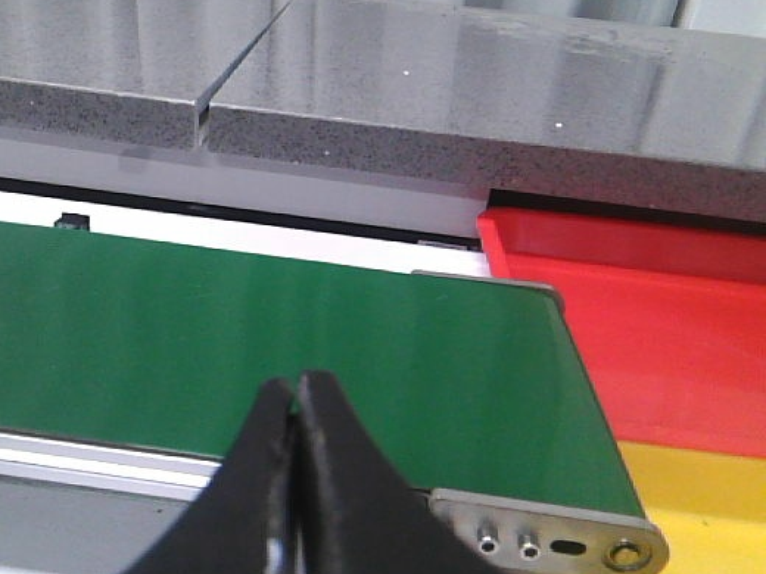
[request] Is 0.5 m more than the distance from the fingertips to the yellow tray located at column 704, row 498? Return a boolean.
[reply] True
